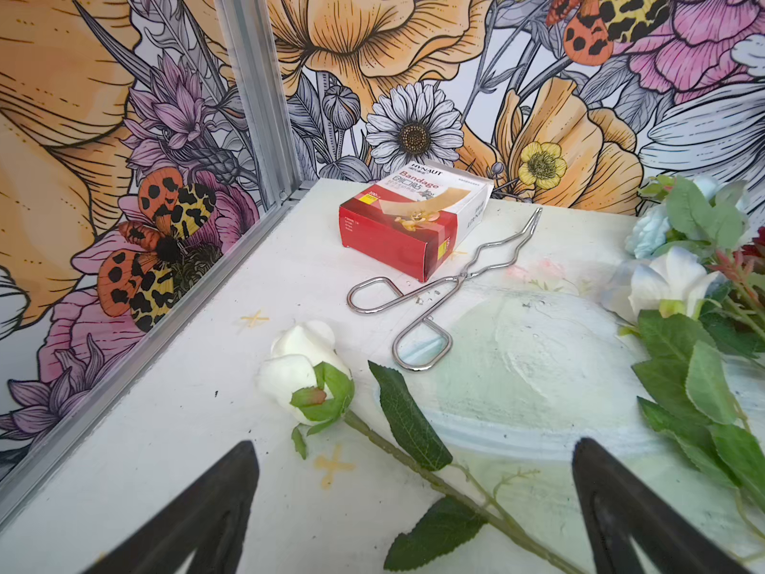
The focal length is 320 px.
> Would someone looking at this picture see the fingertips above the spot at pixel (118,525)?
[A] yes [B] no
[A]
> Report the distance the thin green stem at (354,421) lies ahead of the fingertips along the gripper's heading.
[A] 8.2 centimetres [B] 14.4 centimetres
[A]
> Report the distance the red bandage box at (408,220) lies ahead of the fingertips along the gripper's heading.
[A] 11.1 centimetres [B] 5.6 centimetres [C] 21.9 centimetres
[C]
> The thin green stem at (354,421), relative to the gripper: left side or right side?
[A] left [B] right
[A]
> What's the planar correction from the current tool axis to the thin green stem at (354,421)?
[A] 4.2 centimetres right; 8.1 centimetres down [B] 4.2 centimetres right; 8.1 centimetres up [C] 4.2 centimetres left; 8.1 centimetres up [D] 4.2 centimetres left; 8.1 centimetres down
[D]
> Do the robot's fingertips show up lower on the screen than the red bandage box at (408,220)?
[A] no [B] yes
[B]
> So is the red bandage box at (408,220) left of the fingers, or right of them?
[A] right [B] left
[B]
